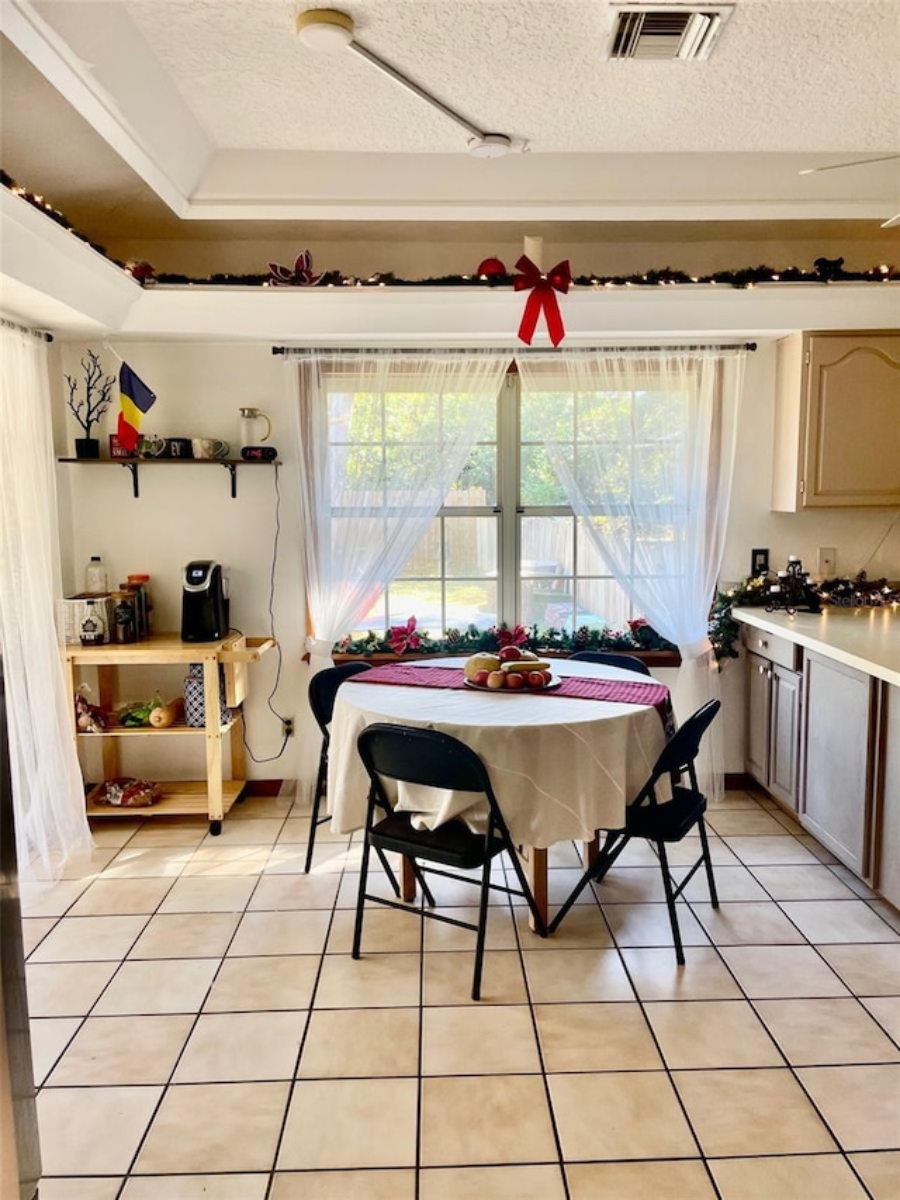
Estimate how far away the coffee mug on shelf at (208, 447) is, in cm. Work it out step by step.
Opposite edges: (191, 448), (229, 449)
True size ≈ 17.9 cm
Size in the image = sqrt((229 - 191)^2 + (449 - 448)^2) = 38 px
Focal length ≈ 820 px
Depth = focal length * true size / size in the image = 820 * 17.9 / 38 = 386.3 cm
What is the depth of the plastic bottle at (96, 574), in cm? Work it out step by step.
Opposite edges: (96, 554), (96, 595)
True size ≈ 19.4 cm
Size in the image = 595 - 554 = 41 px
Depth = focal length * true size / size in the image = 820 * 19.4 / 41 = 388.0 cm
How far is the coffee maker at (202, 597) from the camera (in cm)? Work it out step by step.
Opposite edges: (205, 560), (204, 643)
True size ≈ 38.6 cm
Size in the image = sqrt((205 - 204)^2 + (643 - 560)^2) = 83 px
Depth = focal length * true size / size in the image = 820 * 38.6 / 83 = 381.3 cm
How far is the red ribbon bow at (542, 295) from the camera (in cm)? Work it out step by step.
Opposite edges: (564, 260), (553, 347)
True size ≈ 35.0 cm
Size in the image = sqrt((564 - 553)^2 + (347 - 260)^2) = 88 px
Depth = focal length * true size / size in the image = 820 * 35.0 / 88 = 326.1 cm
